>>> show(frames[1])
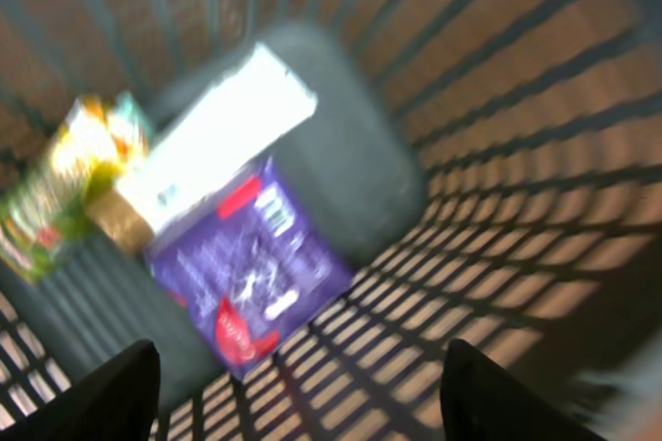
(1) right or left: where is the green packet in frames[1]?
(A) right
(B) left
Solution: B
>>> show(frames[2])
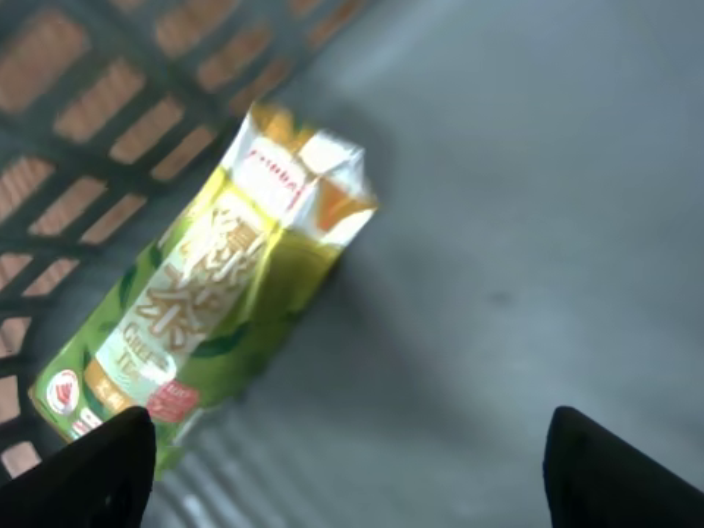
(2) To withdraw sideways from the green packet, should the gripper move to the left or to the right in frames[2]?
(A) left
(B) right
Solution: B
